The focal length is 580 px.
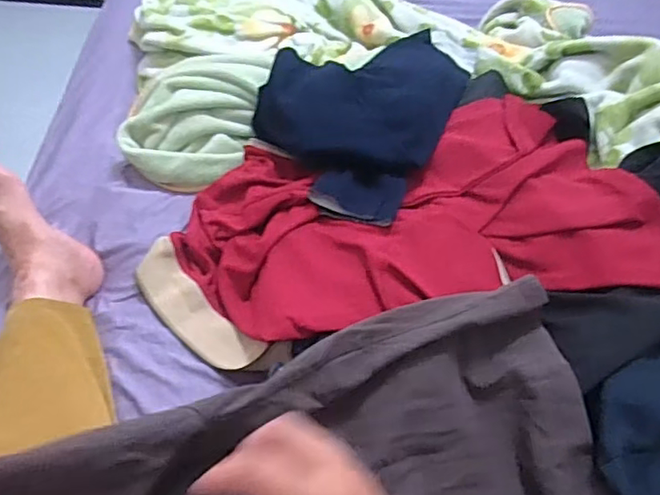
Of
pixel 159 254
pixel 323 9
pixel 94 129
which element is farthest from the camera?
pixel 323 9

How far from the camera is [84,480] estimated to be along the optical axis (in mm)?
334

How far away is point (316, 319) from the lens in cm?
57.4

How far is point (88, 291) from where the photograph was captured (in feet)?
2.160

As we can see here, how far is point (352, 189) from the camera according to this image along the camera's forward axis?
682mm

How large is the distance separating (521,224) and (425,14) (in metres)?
0.475

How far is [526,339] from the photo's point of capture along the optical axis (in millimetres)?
616

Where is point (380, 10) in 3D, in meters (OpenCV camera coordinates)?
(0.086, -0.413, 1.017)

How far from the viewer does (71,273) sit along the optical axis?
0.636 m

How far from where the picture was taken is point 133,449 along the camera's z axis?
36.5 cm

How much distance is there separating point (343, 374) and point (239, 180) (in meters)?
0.315

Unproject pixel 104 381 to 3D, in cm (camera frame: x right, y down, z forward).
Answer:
(-22.1, 13.1, 56.3)

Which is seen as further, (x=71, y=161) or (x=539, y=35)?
(x=539, y=35)

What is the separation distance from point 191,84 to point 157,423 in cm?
52.5

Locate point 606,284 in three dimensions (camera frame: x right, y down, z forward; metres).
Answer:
(0.308, 0.042, 0.657)

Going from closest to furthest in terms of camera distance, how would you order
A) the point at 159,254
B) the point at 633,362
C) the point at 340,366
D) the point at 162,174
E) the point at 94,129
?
the point at 340,366 → the point at 633,362 → the point at 159,254 → the point at 162,174 → the point at 94,129

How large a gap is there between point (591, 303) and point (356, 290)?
269mm

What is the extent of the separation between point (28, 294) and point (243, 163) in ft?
0.999

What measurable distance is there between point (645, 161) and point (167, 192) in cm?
59.5

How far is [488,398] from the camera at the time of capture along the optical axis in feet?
1.886

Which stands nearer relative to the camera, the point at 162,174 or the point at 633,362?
the point at 633,362

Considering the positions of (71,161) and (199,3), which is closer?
(71,161)

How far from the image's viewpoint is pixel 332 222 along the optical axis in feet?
2.144
